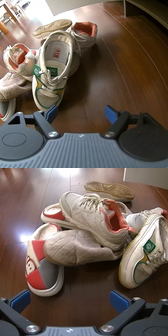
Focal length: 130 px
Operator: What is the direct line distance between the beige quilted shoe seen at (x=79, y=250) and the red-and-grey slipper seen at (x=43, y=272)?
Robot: It's about 0.118 meters.
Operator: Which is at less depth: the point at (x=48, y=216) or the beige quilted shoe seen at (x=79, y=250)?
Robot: The beige quilted shoe seen at (x=79, y=250) is closer.
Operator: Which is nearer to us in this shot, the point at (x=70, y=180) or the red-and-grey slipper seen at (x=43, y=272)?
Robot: the red-and-grey slipper seen at (x=43, y=272)
